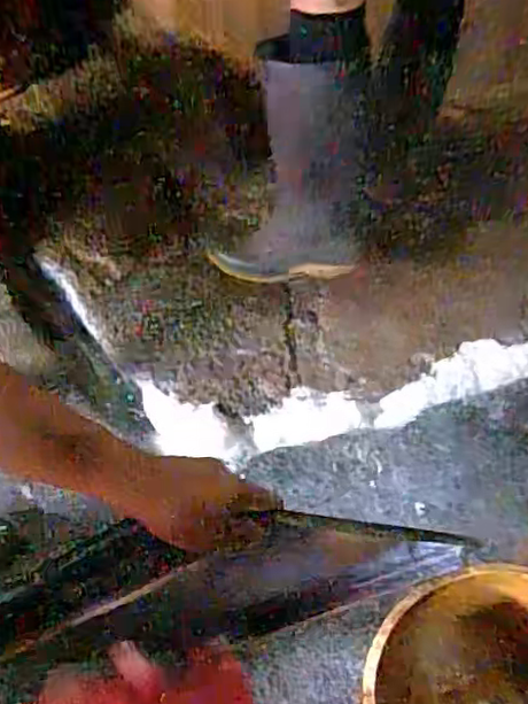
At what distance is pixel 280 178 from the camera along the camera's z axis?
1394mm

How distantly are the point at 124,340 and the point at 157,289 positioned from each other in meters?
0.111

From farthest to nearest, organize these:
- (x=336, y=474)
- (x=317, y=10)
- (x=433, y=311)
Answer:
1. (x=433, y=311)
2. (x=336, y=474)
3. (x=317, y=10)

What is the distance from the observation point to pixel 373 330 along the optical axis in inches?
54.78

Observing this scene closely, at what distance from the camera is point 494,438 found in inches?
51.08

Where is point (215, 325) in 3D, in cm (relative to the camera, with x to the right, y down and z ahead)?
(-9.0, -3.5, 140.1)

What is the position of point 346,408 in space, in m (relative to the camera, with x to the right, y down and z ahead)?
(0.149, 0.111, 1.339)

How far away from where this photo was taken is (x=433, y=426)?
1.311 metres

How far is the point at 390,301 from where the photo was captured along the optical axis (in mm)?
1403

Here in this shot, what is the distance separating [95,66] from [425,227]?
63.0 centimetres

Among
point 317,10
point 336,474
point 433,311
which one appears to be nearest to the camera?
point 317,10

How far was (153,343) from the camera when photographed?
55.18 inches

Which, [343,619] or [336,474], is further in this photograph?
[336,474]

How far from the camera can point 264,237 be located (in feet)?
4.600

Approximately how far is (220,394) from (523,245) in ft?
2.020

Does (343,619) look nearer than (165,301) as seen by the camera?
Yes

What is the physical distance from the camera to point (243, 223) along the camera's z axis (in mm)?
1410

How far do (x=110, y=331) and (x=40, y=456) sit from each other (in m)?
0.275

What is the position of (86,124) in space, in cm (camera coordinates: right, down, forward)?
(-31.6, -37.8, 143.3)

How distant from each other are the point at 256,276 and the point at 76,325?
1.155 ft

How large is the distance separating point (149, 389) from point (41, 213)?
0.389 metres

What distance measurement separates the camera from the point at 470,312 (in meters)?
1.412
